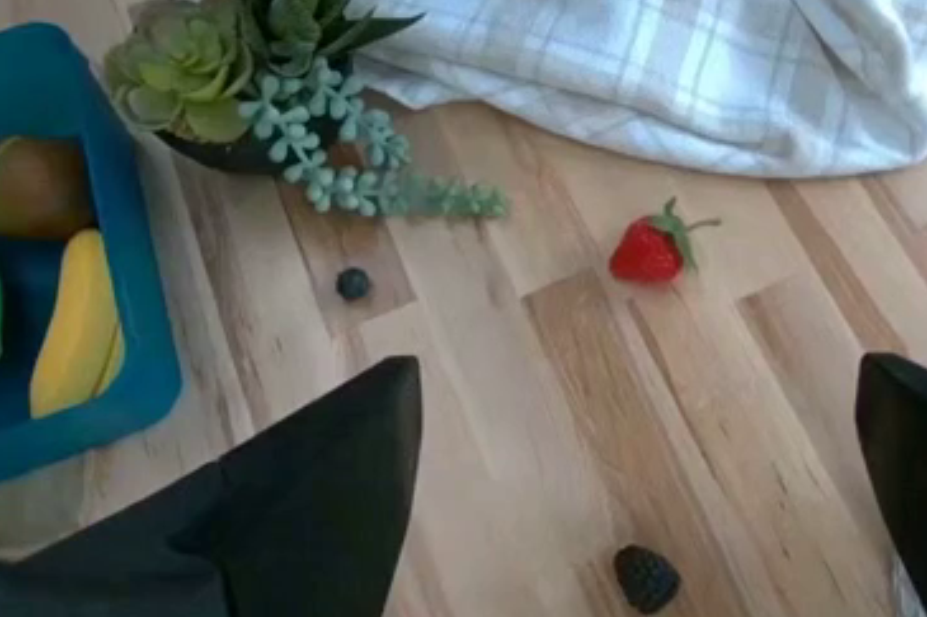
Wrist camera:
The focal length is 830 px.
Query: If y increases upward from the bottom of the image, is the y of the strawberry at (653, 247) minus the y of the dark berry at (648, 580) negative or positive?
Result: positive
Query: Hauling the strawberry at (653, 247) over to the yellow banana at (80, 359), which side of the strawberry at (653, 247) is the trailing side, right or left?
Result: right
Query: Turn this photo 90° to the right: does the strawberry at (653, 247) end up above or below the yellow banana?
Result: below
Query: In normalised coordinates running from -1 at the left edge to +1 at the right edge, is the dark berry's horizontal coordinate negative or positive?
Result: positive
Query: The dark berry would end up on which side, left or right, if the picture were turned through 360°?
Result: right
